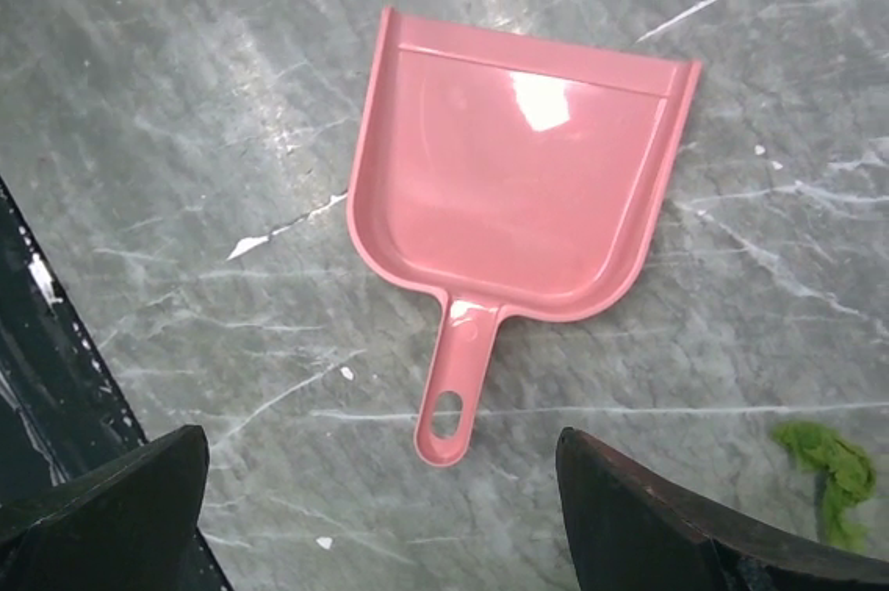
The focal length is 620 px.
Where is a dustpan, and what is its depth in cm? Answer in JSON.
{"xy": [521, 183], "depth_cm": 30.0}
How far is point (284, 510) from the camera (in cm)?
36.8
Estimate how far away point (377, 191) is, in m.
0.309
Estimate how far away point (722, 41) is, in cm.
27.1
